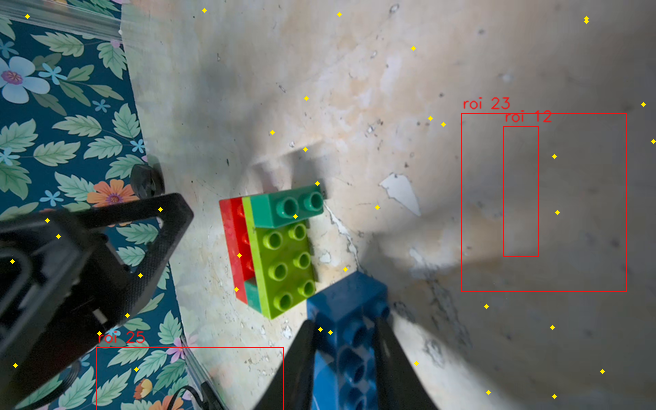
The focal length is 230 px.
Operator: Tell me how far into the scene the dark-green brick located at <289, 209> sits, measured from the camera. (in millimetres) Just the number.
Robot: 110
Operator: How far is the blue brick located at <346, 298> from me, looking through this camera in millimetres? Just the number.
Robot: 95
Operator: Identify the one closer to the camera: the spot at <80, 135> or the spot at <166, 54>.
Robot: spot at <166, 54>
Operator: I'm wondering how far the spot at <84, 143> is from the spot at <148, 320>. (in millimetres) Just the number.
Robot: 426
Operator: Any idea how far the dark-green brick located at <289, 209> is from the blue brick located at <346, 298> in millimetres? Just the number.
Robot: 45
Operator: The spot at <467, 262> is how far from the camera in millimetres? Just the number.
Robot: 79
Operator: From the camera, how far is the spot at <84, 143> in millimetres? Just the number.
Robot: 531
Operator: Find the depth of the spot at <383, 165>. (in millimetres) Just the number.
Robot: 96
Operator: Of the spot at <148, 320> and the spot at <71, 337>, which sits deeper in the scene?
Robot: spot at <148, 320>
